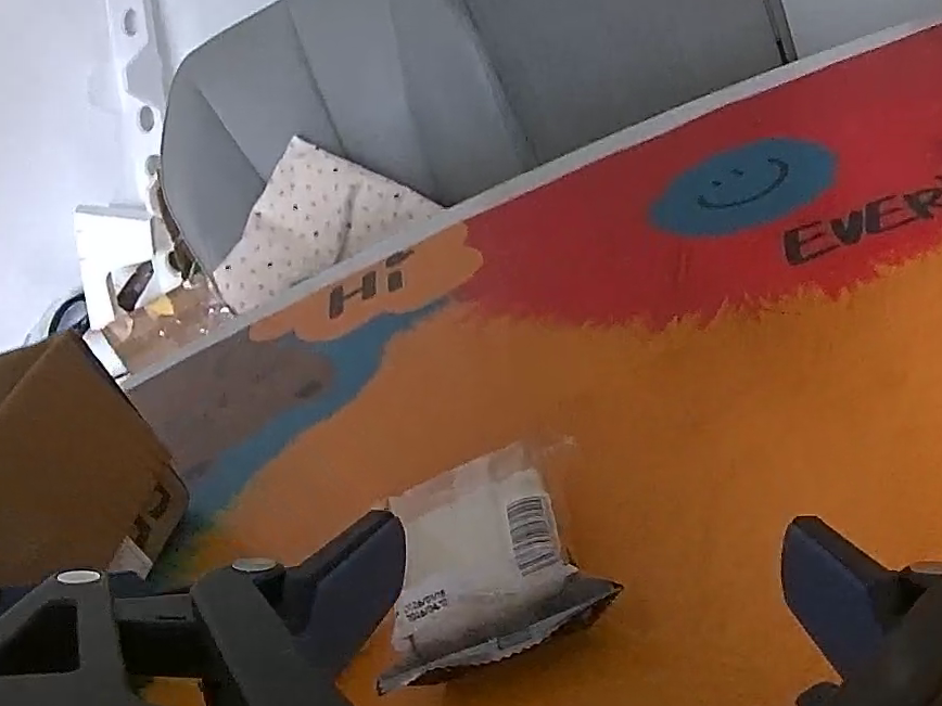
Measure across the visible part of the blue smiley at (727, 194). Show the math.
Physical span: about 9.5 cm
Endpoints: (653, 222), (833, 155)
Span in the image = sqrt((833 - 653)^2 + (222 - 155)^2) = 192 px
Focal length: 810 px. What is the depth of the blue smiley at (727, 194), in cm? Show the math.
Distance from the camera = focal length * physical span / span in the image = 810 * 9.5 / 192 = 40.1 cm
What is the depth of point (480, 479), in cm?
23.9
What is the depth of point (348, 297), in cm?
45.8
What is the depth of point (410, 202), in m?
0.993
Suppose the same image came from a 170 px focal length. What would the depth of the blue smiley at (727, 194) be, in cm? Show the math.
Distance from the camera = focal length * physical span / span in the image = 170 * 9.5 / 192 = 8.4 cm
